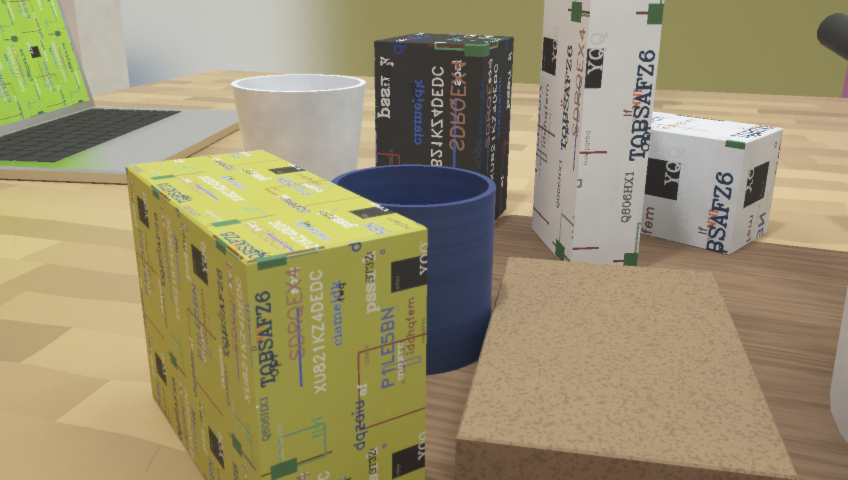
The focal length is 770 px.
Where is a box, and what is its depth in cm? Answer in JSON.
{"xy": [709, 181], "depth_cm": 48.6}
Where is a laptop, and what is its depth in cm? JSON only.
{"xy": [67, 116], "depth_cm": 87.0}
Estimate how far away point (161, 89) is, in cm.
116.6
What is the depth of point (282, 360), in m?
0.206
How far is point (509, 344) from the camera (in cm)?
31.8
